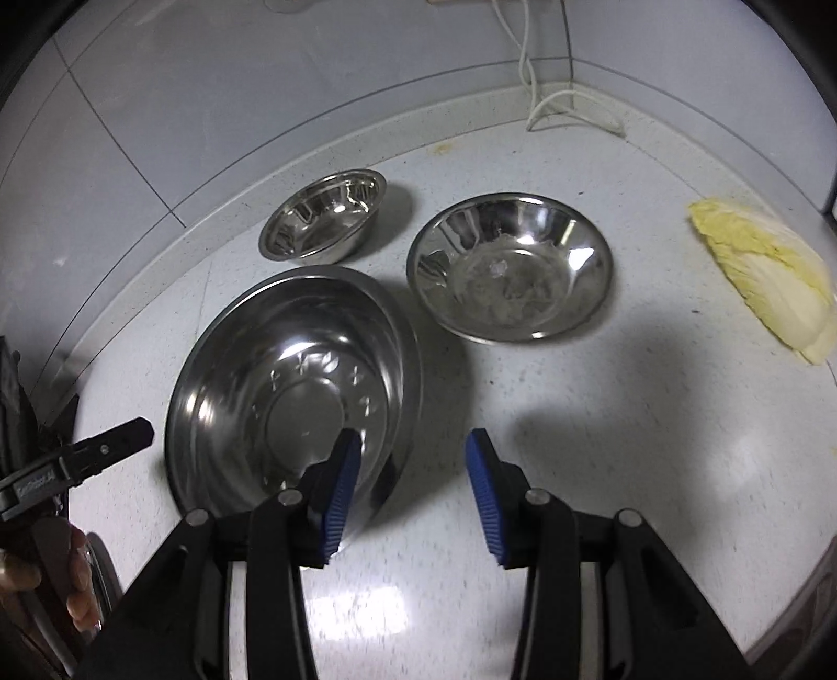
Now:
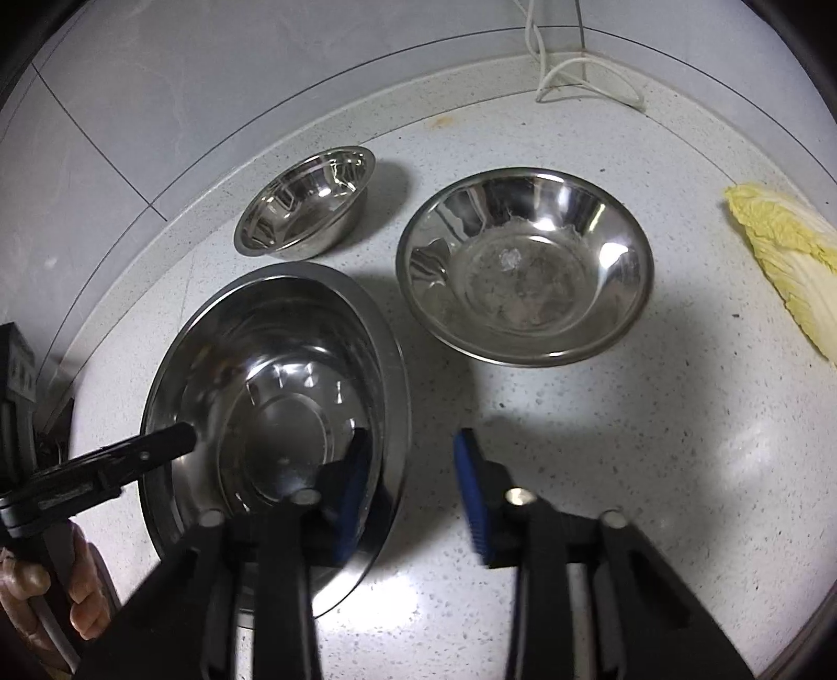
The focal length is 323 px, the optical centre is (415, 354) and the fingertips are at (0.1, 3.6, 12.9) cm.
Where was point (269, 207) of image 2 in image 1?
[289, 219]
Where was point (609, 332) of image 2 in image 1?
[577, 319]
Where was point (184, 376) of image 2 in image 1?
[211, 365]
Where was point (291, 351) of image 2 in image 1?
[314, 341]
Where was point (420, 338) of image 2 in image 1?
[426, 330]
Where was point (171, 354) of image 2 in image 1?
[200, 345]
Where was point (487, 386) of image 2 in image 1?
[480, 368]
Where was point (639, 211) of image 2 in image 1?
[610, 227]
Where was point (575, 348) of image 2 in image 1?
[549, 332]
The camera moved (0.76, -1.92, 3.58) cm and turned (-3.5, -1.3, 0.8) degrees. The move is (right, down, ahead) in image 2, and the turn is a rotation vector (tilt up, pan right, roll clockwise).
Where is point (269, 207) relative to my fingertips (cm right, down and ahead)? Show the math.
Match in image 1: (289, 219)
Lens distortion: too large to triangulate
Depth by eye ≈ 23.7 cm
Right of the camera ≈ -12.6 cm
Down from the camera ≈ -12.7 cm
Offset = (right, down, depth) − fingertips = (-12.6, -12.7, 23.7) − (0.1, 3.6, 12.9) = (-12.7, -16.3, 10.8) cm
Would the fingertips close on that exact spot? no
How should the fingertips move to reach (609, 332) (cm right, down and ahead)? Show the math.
Match in image 1: (577, 319)
Lens distortion: large, but it has little effect on this depth
Without the rotation = (577, 319) rotated by (3.5, 1.3, -0.8) degrees = (587, 296)
Shift in y = 296 − 332 = -36 px
Pixels from centre = 296 − 354 = -58 px
Depth = (focal length × move down − pixels from centre × move ahead) ÷ shift = (323 × (-1.92) − (-58) × 3.58) ÷ (-36) = (-620.16 − (-207.64)) ÷ (-36) = -412.52 ÷ (-36) = 11.5 cm
Right of the camera ≈ 8.0 cm
Down from the camera ≈ -0.9 cm
Offset = (right, down, depth) − fingertips = (8.0, -0.9, 11.5) − (0.1, 3.6, 12.9) = (7.9, -4.5, -1.4) cm
Would the fingertips close on that exact spot? no
